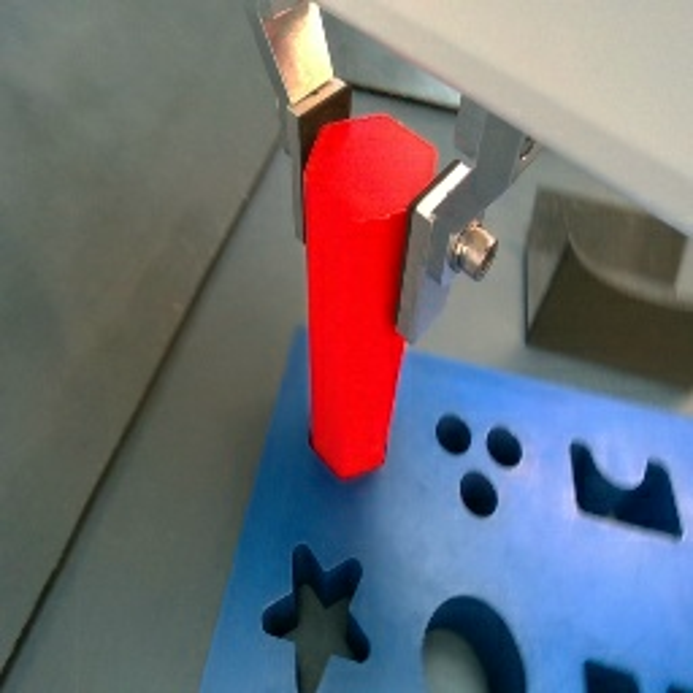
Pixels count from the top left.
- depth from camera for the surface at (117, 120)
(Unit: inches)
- It's roughly 11.6 inches from the lens.
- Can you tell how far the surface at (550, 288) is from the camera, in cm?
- The camera is 28.1 centimetres from the surface at (550, 288).
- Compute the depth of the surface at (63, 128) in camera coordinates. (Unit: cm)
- Maybe 26.4 centimetres.
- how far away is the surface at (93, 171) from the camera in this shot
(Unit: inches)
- It's roughly 10.8 inches from the lens.
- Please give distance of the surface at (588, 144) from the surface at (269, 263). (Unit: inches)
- roughly 11.9 inches
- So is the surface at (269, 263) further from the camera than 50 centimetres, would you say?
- No
